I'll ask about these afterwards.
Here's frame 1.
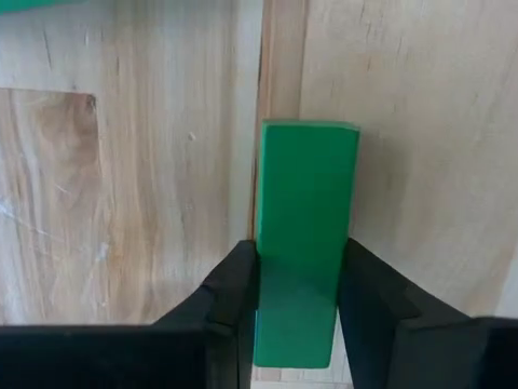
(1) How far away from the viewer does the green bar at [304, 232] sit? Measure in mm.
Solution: About 91 mm
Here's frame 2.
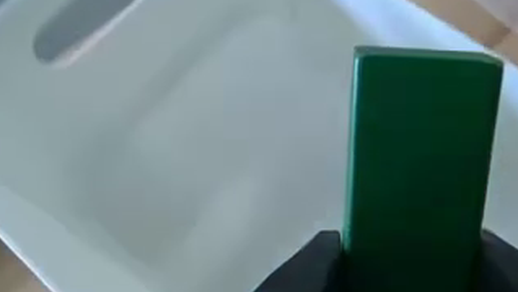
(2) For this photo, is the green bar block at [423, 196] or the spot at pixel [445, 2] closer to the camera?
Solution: The green bar block at [423, 196]
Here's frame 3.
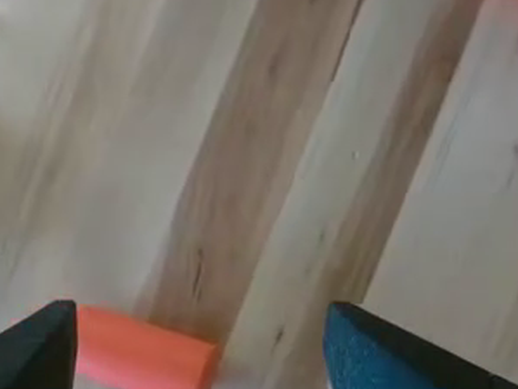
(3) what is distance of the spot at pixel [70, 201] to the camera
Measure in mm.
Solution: About 261 mm
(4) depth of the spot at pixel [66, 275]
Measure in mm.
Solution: About 255 mm
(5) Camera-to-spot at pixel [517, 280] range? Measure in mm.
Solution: About 226 mm
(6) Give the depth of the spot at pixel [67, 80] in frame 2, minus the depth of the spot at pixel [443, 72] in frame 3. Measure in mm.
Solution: -35 mm
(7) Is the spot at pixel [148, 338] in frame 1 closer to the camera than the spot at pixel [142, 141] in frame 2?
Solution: Yes
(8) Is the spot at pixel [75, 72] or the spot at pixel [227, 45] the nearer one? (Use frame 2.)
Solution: The spot at pixel [75, 72]
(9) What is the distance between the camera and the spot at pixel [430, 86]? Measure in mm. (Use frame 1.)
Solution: About 97 mm
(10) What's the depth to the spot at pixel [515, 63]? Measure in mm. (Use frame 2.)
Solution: About 221 mm
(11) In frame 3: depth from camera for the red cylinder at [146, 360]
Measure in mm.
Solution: About 216 mm
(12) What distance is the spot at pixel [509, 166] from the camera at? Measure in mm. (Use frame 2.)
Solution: About 196 mm
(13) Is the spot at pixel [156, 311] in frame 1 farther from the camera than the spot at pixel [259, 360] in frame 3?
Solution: No
